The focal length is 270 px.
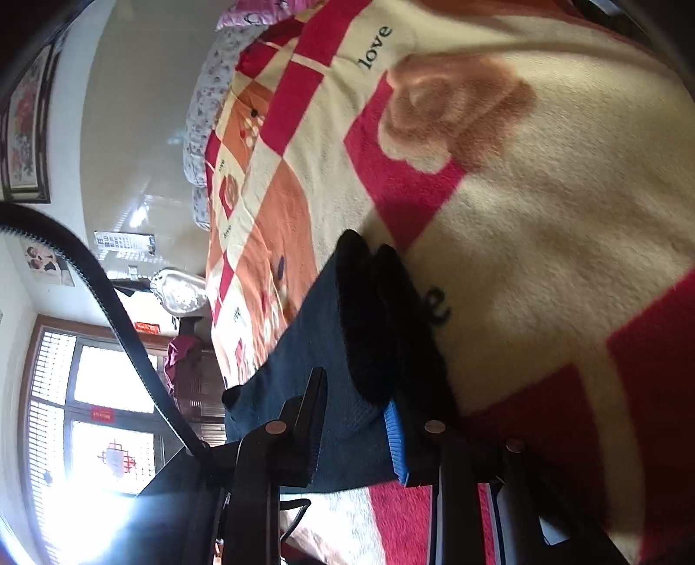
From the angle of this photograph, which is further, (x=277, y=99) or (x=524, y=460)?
(x=277, y=99)

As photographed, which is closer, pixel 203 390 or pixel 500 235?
pixel 500 235

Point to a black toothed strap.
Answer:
(108, 296)

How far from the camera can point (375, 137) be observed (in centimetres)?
16.7

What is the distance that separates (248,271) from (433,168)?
38.5 cm

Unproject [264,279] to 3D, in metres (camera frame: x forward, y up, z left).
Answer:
(0.391, 0.044, 0.128)

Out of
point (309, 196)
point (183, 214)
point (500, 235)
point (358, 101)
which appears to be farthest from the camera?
point (183, 214)

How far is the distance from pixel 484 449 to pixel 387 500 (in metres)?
0.081

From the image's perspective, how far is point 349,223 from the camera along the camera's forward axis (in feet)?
0.613

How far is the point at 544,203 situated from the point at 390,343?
0.267ft

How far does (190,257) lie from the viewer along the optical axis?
5.574 feet

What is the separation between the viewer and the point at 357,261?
0.451 feet

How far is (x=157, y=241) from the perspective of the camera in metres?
1.493

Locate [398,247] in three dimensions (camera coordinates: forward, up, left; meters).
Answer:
(0.136, 0.032, -0.025)

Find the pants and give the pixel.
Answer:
(313, 313)

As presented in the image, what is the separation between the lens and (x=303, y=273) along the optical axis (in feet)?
0.836

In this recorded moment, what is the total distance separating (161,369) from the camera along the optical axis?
2237 millimetres

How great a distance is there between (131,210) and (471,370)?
6.448ft

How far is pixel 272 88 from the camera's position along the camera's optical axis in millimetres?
558
